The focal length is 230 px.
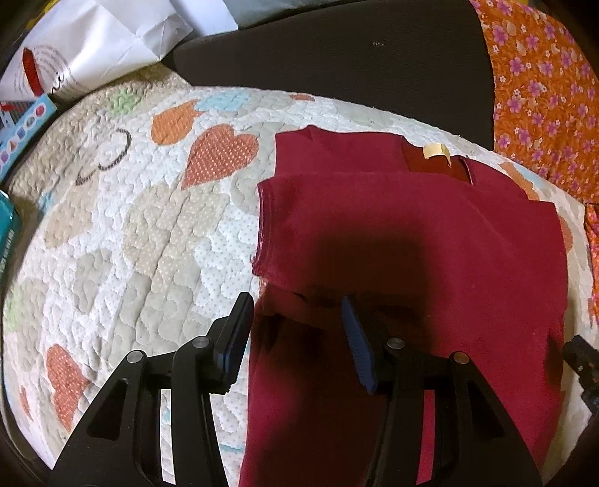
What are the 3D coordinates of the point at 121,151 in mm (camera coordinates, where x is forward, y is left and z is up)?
(230, 240, 129)

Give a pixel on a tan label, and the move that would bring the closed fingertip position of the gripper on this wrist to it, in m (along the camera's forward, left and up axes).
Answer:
(434, 152), offset (0.077, -0.154, 0.139)

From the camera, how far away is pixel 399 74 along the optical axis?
25.2 centimetres

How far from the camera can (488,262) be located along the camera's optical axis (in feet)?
0.426

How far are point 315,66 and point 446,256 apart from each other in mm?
331

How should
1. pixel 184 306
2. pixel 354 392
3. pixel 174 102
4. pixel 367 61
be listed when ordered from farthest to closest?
1. pixel 174 102
2. pixel 367 61
3. pixel 184 306
4. pixel 354 392

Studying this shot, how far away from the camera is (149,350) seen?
13.9 cm

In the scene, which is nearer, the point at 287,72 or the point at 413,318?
the point at 413,318

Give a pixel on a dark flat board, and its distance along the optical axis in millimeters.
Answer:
(337,56), 259 millimeters

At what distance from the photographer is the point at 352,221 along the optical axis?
149 millimetres

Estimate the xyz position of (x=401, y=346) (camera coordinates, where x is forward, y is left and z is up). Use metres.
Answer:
(0.073, -0.039, -0.037)

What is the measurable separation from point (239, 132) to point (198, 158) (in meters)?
0.058

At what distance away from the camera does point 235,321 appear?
8.9 cm

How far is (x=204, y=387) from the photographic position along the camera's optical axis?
0.198 feet

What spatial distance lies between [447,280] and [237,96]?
354 mm

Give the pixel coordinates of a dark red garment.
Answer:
(412, 244)

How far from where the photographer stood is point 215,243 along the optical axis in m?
0.183

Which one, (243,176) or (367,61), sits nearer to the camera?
(243,176)

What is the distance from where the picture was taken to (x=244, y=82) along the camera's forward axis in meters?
0.324

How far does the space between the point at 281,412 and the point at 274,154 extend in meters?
0.225

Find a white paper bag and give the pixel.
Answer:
(94, 41)
